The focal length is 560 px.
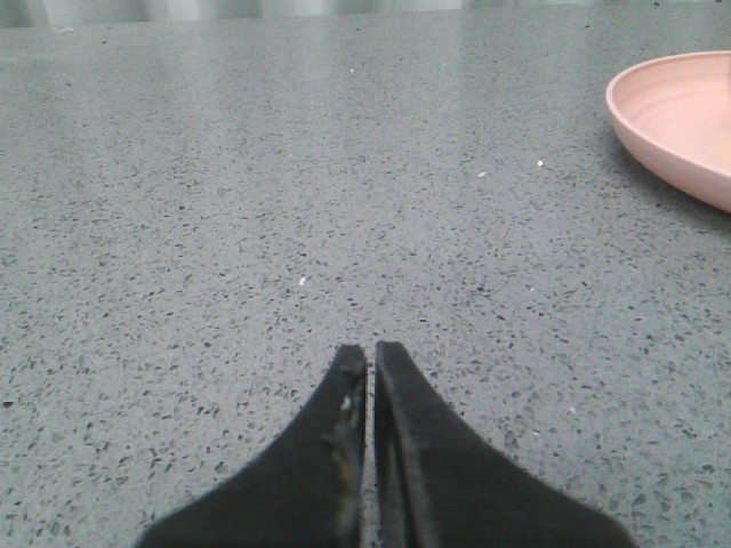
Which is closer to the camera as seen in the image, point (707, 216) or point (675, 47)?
point (707, 216)

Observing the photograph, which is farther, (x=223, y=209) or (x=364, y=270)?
(x=223, y=209)

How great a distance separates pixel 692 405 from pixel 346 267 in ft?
0.41

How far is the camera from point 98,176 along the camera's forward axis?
308mm

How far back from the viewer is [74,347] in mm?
197

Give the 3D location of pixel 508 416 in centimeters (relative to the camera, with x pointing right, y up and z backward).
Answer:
(4.2, -4.8, -16.5)

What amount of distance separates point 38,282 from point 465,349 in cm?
17.2

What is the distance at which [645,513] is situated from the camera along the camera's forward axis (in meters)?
0.14

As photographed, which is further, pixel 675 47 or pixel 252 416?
pixel 675 47

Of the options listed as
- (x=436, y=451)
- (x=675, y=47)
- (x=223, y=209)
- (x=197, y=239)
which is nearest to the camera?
(x=436, y=451)

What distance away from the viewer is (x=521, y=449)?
155 millimetres

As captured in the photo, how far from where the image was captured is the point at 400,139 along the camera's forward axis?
33.1 cm

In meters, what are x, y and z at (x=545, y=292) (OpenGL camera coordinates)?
(0.066, -0.015, -0.209)

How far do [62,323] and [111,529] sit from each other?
0.09 meters

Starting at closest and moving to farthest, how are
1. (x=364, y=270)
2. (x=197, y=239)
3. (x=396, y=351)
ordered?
(x=396, y=351) < (x=364, y=270) < (x=197, y=239)

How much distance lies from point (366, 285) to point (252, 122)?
19.1 centimetres

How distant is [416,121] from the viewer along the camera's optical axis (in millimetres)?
353

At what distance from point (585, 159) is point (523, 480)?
26.0 cm

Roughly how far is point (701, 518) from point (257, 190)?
225mm

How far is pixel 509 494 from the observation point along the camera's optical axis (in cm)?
6.1

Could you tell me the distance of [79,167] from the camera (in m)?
0.32

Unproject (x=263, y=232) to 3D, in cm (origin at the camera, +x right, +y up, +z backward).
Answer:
(-4.6, 0.9, -25.3)

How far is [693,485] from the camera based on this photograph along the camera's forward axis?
144 mm
